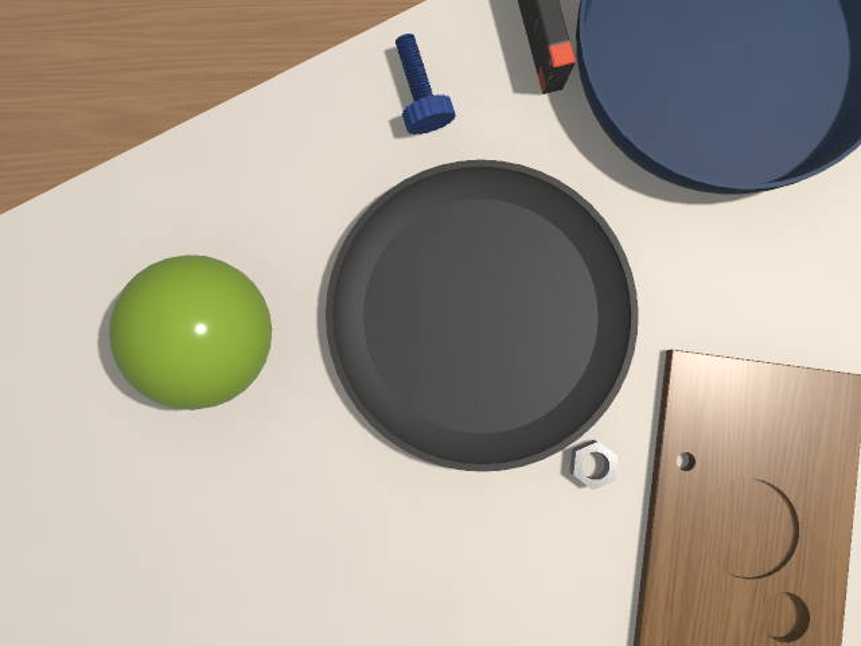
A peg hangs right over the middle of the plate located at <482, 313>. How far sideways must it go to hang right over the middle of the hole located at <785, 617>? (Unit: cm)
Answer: 19.5
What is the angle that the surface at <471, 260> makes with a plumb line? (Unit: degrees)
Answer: 90
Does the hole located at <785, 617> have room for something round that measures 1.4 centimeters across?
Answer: yes
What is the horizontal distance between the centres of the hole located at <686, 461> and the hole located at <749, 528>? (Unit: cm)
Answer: 4.2
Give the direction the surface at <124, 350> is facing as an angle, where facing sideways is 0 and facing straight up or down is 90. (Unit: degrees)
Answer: 50
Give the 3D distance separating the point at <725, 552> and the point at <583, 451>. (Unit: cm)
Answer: 8.1
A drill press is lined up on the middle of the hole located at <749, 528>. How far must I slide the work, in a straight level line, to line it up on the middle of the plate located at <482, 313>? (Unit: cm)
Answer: 15.7
